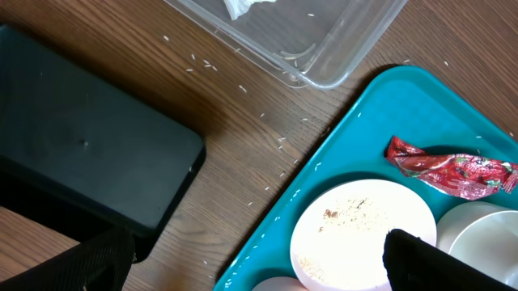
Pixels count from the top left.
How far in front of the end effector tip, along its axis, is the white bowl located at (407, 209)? about 0.189 meters
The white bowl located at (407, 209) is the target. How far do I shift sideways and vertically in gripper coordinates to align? 0.185 meters right and 0.144 meters down
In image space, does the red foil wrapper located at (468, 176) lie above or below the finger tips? above
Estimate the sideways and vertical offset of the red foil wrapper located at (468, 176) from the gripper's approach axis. 0.238 meters right and 0.090 meters down
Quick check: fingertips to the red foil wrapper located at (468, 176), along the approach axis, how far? about 0.182 meters
